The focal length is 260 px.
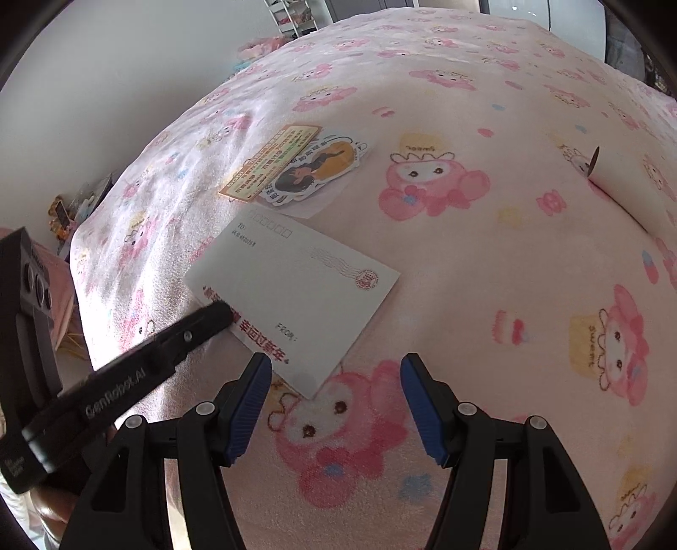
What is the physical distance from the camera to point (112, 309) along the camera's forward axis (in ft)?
0.715

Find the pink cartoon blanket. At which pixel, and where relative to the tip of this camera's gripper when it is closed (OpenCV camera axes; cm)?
(466, 105), offset (14.1, -23.6, 7.4)

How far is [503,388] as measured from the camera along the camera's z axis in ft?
0.358

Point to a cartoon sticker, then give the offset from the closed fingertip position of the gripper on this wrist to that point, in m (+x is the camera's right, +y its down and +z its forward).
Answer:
(313, 169), offset (-0.019, -0.137, 0.072)

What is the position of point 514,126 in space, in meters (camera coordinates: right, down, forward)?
(0.184, -0.167, 0.180)

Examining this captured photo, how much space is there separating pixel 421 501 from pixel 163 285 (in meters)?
0.244

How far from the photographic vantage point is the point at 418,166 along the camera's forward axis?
0.598 feet

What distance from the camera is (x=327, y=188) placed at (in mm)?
188

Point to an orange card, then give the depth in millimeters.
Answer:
(275,160), 220 millimeters

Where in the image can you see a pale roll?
(622, 185)

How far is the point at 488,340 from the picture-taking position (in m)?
0.122

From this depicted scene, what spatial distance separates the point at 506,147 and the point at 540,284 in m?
0.136

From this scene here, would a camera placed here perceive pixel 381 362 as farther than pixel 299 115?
No

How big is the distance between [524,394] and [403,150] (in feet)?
0.654

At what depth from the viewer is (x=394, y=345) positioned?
0.133 metres

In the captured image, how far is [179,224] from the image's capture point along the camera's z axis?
8.96 inches

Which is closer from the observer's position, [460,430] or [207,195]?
[460,430]

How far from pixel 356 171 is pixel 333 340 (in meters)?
0.132

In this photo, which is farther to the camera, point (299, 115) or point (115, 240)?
point (115, 240)

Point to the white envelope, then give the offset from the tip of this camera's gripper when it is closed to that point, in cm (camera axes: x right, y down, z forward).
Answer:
(296, 287), offset (-2.4, -3.8, 3.1)

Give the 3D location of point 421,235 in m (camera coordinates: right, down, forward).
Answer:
(0.055, -0.035, 0.157)

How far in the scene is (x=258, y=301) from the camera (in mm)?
162
